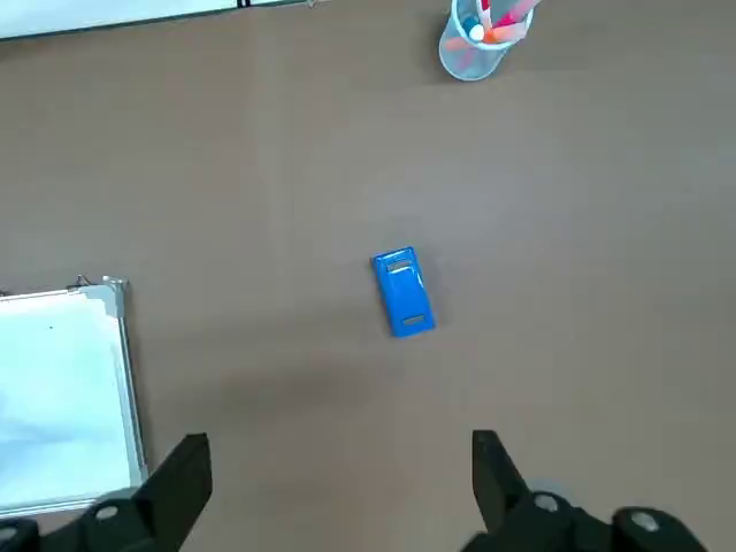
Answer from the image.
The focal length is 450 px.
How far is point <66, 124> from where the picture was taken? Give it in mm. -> Point <66, 124> appears at a camera distance of 581 mm.
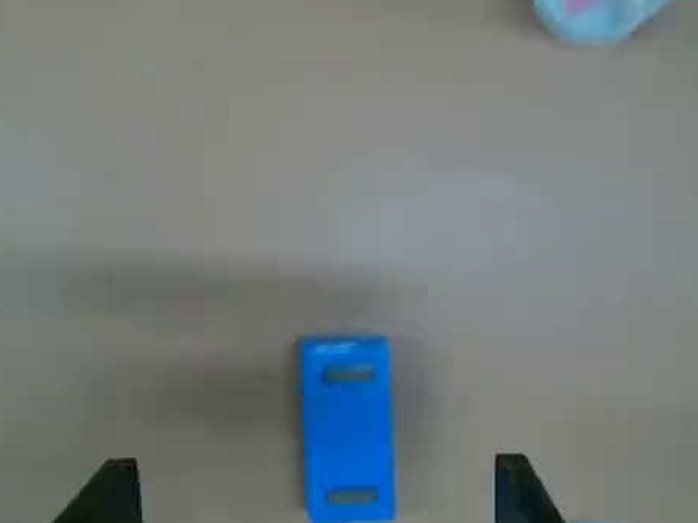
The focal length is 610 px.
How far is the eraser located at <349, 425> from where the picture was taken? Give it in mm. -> The eraser located at <349, 425> appears at a camera distance of 354 mm.
